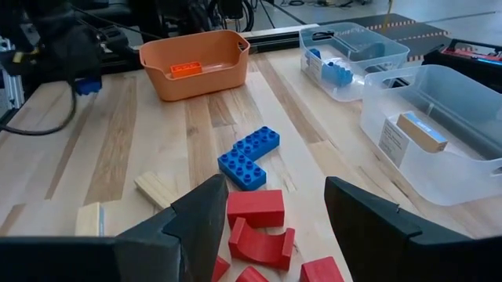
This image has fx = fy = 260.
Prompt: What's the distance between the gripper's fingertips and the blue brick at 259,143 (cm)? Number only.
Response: 25.8

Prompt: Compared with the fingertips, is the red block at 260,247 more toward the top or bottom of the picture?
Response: bottom

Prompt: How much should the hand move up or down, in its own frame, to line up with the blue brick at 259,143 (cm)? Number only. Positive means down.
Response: 7.3

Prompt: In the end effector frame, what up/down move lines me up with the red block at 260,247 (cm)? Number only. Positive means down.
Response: 13.2

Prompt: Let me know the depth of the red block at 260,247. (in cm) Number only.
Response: 25.6

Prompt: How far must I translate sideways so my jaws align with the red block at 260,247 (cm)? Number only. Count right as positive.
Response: -0.7

